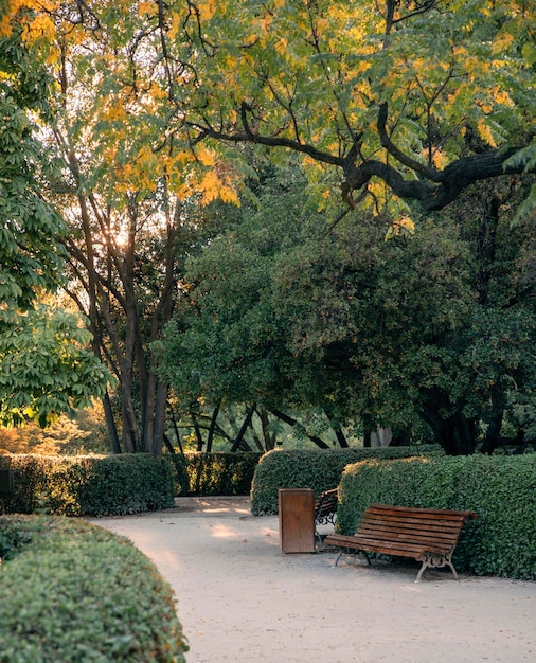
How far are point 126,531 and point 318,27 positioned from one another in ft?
39.0

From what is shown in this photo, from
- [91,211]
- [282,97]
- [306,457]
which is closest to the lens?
[282,97]

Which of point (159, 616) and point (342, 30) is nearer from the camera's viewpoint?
point (159, 616)

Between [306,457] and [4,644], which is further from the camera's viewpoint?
[306,457]

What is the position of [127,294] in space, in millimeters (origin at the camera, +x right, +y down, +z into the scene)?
(-4120, -1073, 23906)

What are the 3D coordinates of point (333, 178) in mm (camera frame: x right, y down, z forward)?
(892, -2096, 11148)

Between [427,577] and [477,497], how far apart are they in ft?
4.00

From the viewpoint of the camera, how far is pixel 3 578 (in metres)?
3.53

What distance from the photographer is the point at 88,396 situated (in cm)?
1067

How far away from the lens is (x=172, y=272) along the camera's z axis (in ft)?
80.1

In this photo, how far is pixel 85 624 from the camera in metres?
3.04

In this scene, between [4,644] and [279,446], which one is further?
[279,446]

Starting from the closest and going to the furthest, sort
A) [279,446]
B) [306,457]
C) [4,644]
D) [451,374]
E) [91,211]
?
[4,644], [451,374], [306,457], [91,211], [279,446]

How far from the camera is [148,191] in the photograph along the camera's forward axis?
29.0 ft

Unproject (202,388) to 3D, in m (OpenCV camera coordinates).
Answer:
(-1.49, 1.29, 18.59)

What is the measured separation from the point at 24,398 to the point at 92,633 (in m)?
7.74

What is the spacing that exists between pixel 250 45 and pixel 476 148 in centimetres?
787

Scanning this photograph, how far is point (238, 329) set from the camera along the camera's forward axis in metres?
16.5

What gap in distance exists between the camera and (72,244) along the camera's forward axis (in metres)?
23.4

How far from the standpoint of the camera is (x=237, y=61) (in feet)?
27.8

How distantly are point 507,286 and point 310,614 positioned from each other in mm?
8711

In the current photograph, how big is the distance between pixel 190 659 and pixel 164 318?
62.1 ft

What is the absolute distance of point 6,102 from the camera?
10.4m
